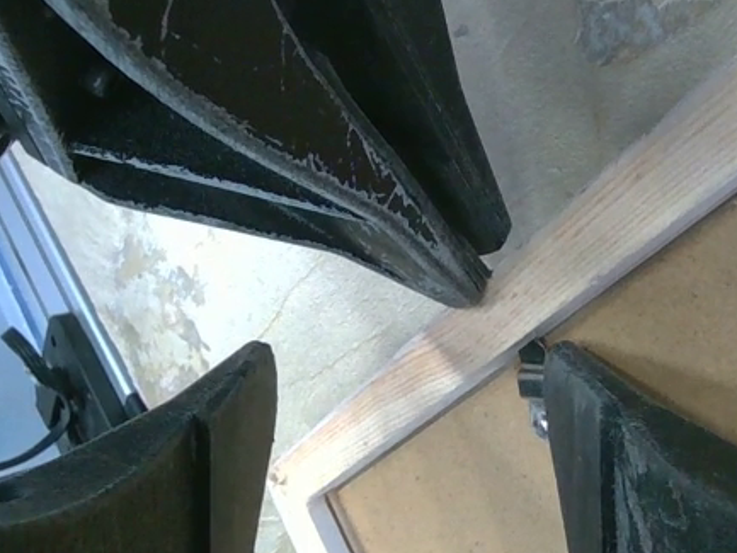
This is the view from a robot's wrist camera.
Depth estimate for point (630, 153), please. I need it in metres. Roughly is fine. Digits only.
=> 0.12
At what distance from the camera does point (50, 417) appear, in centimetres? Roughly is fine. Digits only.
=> 37
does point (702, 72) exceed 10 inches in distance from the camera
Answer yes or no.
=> no
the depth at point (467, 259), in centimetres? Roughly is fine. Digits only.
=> 14
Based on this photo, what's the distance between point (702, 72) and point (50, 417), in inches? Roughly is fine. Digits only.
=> 14
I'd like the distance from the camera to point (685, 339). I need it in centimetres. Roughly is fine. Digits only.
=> 13
